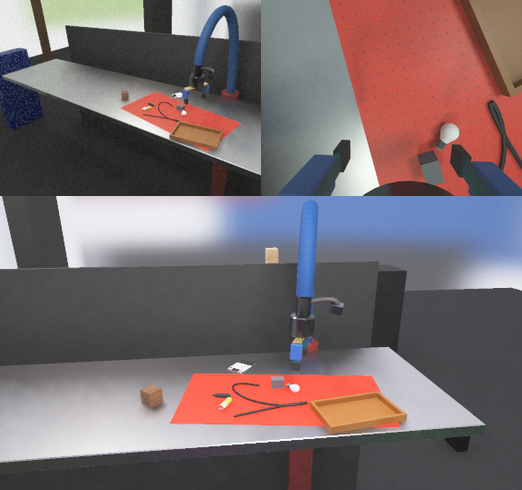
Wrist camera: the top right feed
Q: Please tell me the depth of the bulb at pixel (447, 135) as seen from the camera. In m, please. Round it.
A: Approximately 0.19 m
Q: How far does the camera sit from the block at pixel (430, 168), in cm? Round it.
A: Approximately 20 cm
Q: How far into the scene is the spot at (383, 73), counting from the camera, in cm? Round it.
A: Approximately 20 cm
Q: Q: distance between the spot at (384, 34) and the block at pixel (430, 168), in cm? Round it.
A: Approximately 18 cm
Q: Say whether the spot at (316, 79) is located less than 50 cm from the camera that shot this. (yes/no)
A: Yes
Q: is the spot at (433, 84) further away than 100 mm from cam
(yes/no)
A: Yes
